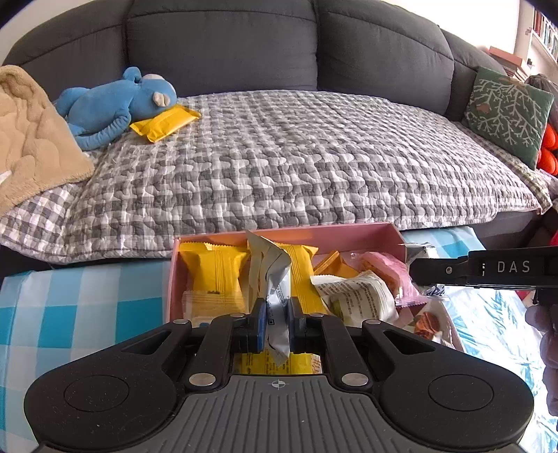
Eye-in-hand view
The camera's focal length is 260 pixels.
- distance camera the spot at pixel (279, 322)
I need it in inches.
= 5.3
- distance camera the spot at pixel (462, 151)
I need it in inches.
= 18.8
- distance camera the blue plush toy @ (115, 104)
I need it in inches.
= 16.1
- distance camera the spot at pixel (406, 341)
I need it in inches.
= 3.1
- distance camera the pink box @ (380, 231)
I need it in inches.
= 12.0
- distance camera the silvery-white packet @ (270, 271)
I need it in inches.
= 5.8
